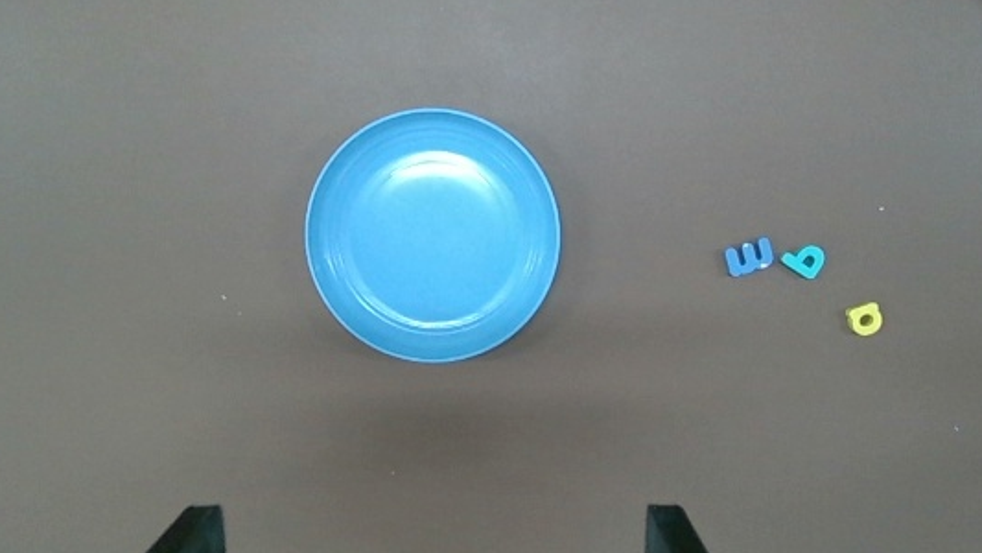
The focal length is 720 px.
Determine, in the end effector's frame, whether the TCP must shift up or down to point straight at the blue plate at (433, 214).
Up.
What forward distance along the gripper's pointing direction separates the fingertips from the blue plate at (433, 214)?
Roughly 40.8 cm.
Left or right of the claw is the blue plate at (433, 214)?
Left.
